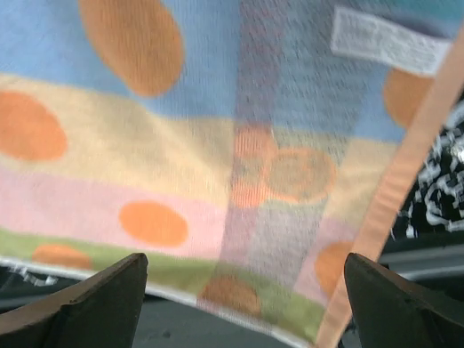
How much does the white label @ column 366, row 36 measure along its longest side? 51 mm
